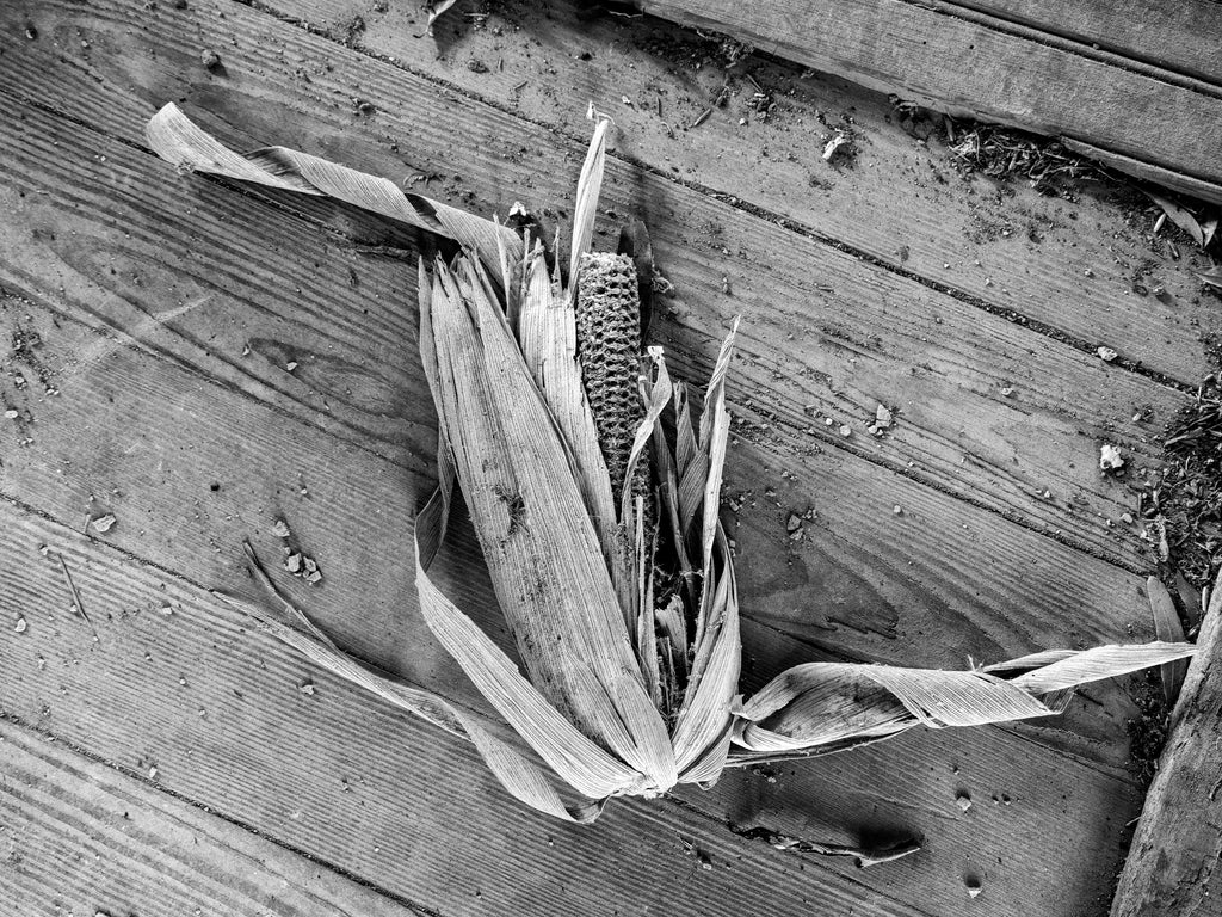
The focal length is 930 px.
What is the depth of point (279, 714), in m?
0.410
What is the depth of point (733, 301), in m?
0.408
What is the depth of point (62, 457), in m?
0.406
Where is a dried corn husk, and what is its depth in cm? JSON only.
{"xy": [604, 540], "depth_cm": 37.7}
